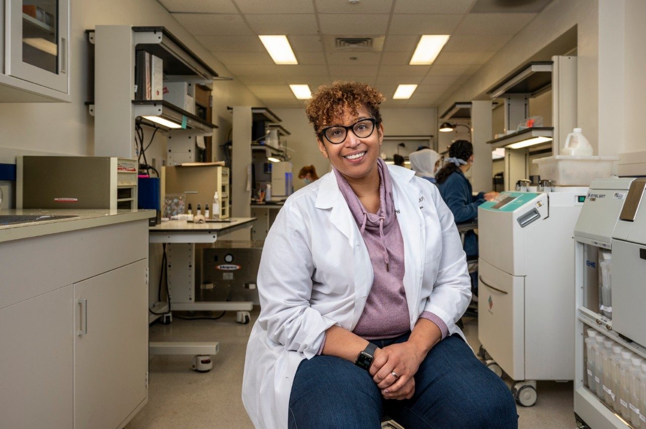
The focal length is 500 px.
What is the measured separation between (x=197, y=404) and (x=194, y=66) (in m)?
2.24

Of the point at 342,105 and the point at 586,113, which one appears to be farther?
the point at 586,113

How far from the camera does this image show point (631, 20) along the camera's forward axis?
3334mm

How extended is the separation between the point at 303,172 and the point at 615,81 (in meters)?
5.11

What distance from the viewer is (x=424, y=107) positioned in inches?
376

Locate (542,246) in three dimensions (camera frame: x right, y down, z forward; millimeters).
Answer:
(1044, 153, 2381)

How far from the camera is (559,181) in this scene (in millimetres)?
2514

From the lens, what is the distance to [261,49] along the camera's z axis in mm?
5590

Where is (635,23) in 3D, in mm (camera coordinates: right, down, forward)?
(2049, -1253, 3283)

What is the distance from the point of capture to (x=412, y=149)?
32.0 feet

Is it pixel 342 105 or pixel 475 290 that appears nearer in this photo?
pixel 342 105

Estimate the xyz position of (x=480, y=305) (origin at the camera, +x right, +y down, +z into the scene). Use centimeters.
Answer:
(93, 54, 296)

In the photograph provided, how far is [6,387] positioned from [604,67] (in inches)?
149

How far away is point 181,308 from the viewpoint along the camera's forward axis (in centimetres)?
382

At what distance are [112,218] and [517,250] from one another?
178 centimetres

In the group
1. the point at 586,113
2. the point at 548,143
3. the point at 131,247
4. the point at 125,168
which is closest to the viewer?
the point at 131,247

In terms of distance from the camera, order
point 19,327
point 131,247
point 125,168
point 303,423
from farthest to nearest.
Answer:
point 125,168
point 131,247
point 19,327
point 303,423

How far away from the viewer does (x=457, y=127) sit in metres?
7.54

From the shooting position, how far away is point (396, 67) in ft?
20.9

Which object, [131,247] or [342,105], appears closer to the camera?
[342,105]

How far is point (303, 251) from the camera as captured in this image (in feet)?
4.40

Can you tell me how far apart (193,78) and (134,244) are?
2.07 meters

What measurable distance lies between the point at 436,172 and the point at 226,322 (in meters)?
2.46
